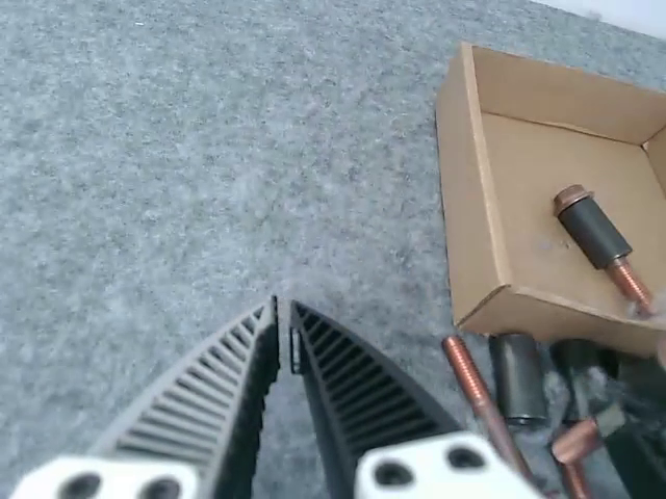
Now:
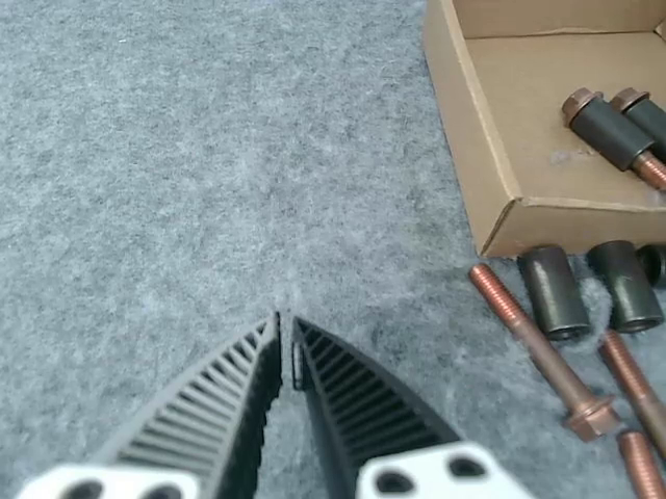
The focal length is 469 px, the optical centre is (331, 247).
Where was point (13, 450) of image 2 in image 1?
out of view
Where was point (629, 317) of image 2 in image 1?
[582, 416]
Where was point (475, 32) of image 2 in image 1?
[487, 107]
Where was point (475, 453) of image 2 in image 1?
on the gripper
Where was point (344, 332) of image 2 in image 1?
hidden
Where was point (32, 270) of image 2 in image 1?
out of view
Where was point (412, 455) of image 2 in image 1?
on the gripper
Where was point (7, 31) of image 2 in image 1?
out of view
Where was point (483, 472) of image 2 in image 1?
on the gripper
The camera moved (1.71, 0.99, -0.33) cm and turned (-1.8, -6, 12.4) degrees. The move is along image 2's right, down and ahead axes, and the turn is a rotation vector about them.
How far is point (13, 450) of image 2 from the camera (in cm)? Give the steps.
In image 1: out of view, so can't triangulate
Depth by eye ≈ 16.3 cm
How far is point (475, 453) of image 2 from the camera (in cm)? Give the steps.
In image 1: it moves with the camera, so can't triangulate
Depth by eye ≈ 8.0 cm
